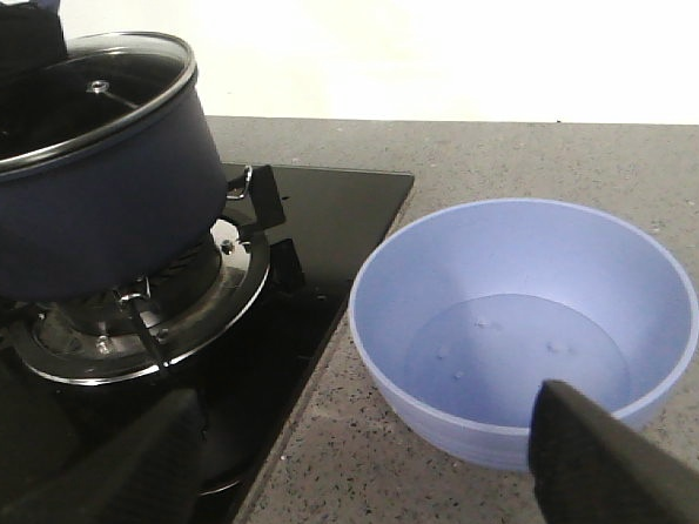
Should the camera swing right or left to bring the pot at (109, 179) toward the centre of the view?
left
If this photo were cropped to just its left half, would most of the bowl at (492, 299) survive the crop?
no
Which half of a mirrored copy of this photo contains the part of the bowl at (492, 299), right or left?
left
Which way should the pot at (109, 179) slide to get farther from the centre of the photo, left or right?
left
